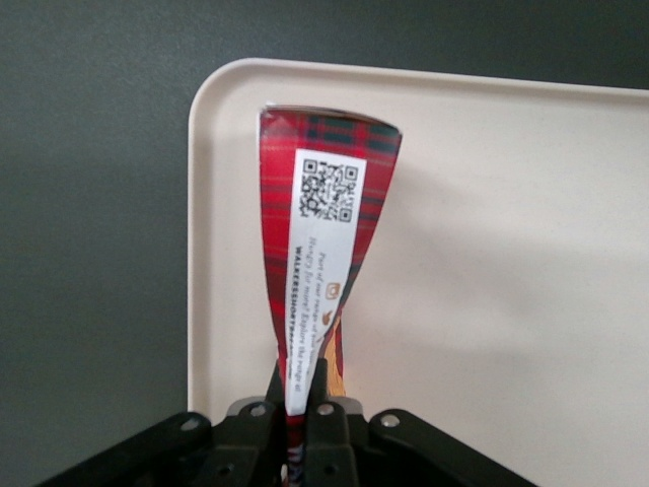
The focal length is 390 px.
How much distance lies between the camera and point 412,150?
0.211 m

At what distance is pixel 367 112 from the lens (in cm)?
20.7

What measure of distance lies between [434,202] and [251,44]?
0.419 ft

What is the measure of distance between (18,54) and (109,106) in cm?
5.0

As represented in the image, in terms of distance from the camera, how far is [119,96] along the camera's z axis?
0.209 metres

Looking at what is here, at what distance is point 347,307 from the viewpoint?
0.230m

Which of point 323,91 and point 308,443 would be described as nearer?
point 308,443

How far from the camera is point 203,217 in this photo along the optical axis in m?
0.218

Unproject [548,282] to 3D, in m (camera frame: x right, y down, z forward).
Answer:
(0.127, 0.019, 0.226)

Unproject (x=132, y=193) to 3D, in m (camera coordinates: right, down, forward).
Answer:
(-0.109, -0.031, 0.219)

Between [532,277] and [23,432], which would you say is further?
[23,432]

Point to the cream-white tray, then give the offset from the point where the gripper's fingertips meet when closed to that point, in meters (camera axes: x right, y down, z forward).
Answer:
(508, 255), offset (0.115, -0.049, 0.059)

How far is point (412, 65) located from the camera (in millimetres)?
204

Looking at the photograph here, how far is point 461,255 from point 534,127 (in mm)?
78

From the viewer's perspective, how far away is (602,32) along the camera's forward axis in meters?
0.200

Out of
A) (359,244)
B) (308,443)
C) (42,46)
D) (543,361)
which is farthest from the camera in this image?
(543,361)

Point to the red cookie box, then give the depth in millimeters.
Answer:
(326, 224), 114 millimeters

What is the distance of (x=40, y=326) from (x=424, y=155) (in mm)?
246

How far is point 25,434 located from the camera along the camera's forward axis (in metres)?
0.250
